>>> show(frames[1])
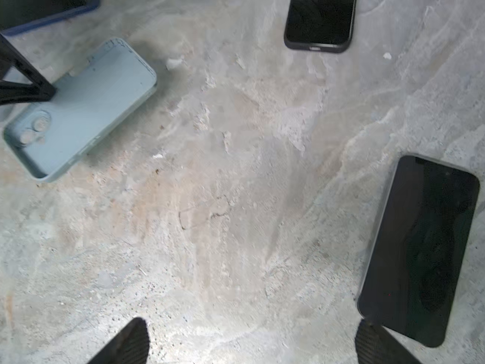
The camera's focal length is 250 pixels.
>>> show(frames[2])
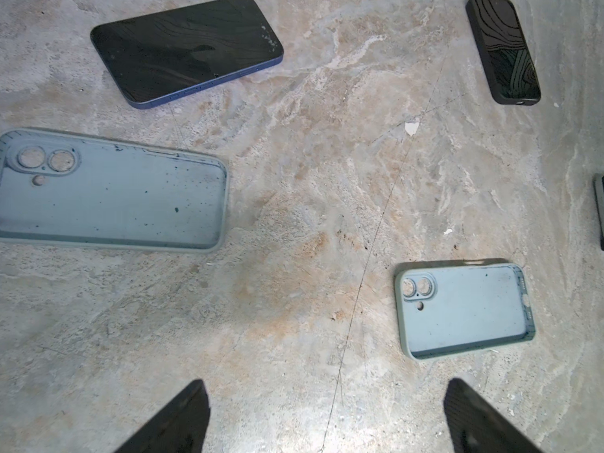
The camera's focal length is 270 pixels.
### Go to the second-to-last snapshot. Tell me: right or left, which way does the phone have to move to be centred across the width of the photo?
left

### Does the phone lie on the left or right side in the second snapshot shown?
left

